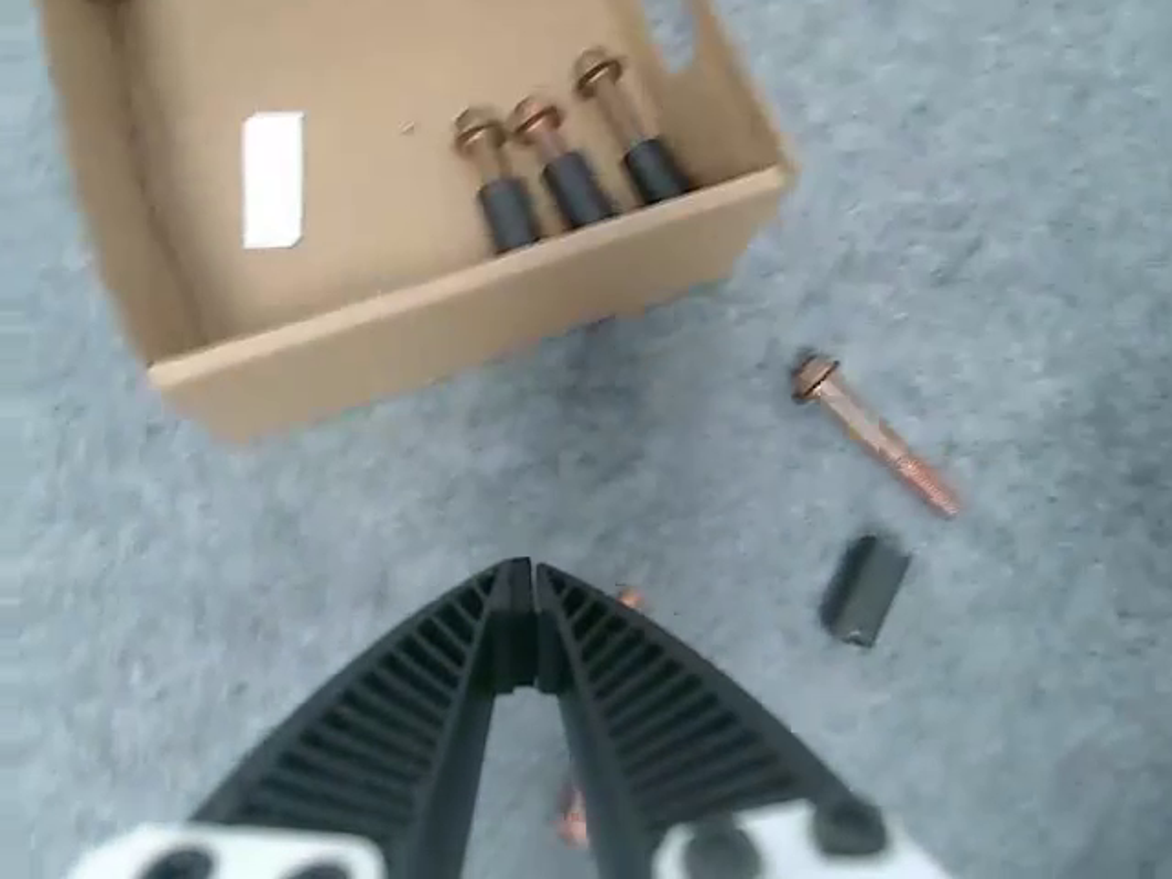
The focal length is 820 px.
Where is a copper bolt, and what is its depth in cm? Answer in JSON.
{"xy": [819, 383], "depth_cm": 28.7}
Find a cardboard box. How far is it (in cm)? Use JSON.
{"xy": [392, 297], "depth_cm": 22.2}
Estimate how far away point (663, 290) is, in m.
0.293
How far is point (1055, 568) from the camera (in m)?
0.293
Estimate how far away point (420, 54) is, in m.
0.317
